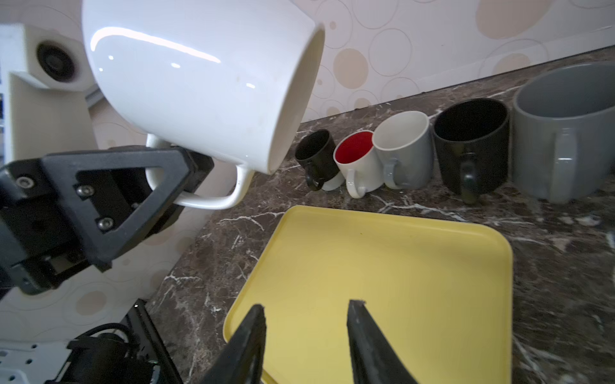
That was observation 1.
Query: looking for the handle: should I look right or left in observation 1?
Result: right
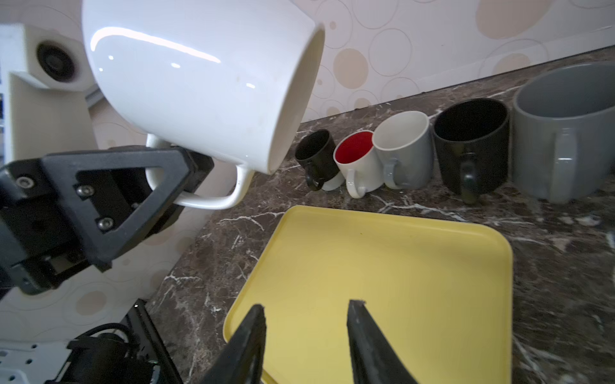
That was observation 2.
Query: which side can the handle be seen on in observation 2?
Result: right
